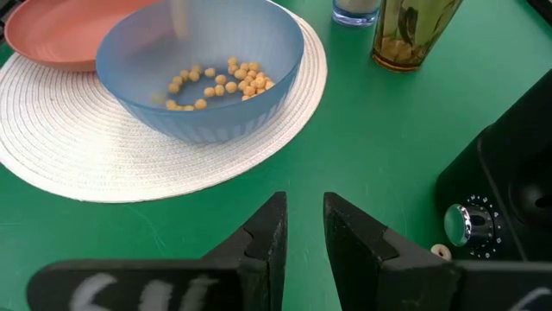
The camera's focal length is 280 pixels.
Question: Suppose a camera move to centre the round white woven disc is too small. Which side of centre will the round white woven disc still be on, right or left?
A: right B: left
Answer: B

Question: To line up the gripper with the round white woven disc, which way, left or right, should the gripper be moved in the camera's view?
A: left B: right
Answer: A

